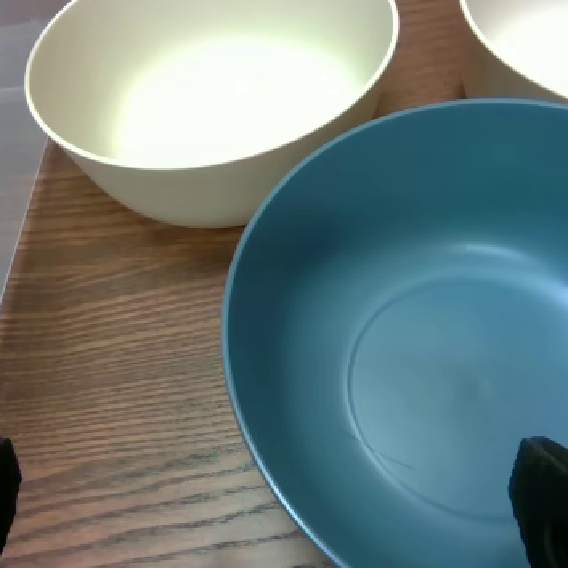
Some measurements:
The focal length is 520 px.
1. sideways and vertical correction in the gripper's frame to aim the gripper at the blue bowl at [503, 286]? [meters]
0.100 m right; 0.021 m down
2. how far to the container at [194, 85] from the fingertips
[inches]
9.8 in
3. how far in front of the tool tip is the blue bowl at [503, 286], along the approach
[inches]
4.8 in
